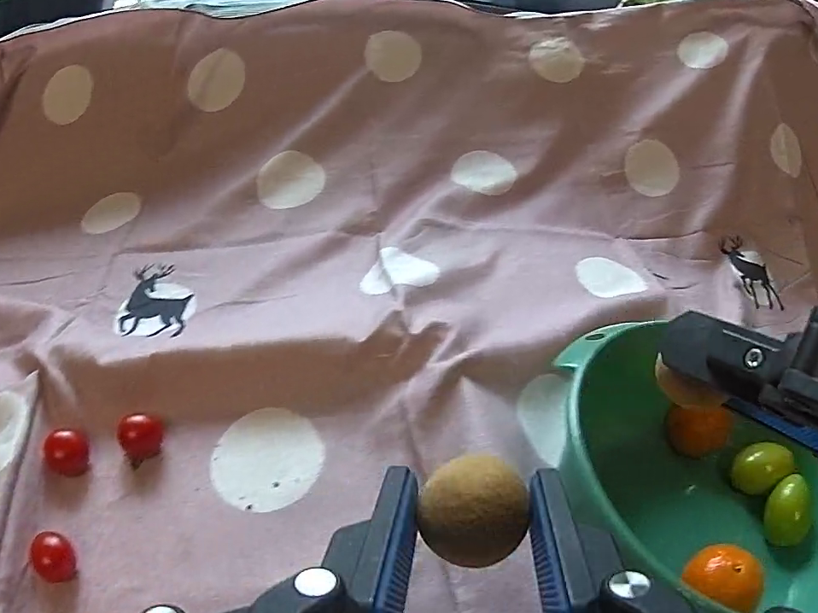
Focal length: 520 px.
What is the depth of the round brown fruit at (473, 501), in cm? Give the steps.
Physical size ≈ 2.6 cm
Endpoints: (473, 454), (473, 569)
Size in the image = 569 − 454 = 115 px
Depth = focal length × physical size / size in the image = 520 × 2.6 / 115 = 11.8 cm
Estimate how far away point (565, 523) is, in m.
0.099
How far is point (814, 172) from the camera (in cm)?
54.6
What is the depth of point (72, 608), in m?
0.180
